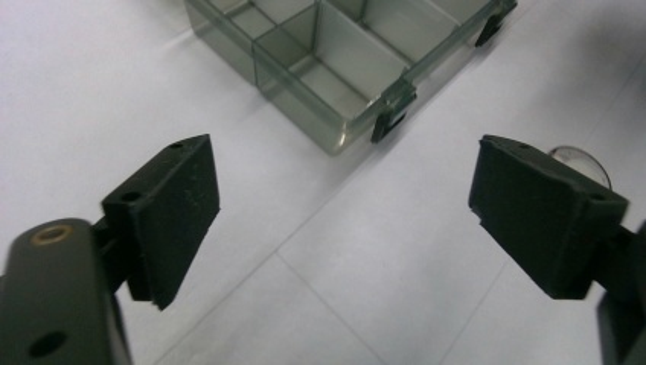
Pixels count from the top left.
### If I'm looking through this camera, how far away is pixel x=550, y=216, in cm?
6.8 centimetres

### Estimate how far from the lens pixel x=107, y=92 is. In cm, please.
18.6 centimetres

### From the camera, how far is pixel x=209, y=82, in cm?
19.7 centimetres

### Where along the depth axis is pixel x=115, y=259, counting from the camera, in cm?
7.0 centimetres

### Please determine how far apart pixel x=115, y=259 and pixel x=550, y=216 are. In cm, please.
9.2 centimetres

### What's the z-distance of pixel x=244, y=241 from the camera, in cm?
16.3 centimetres

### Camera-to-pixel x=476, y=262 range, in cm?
17.5 centimetres

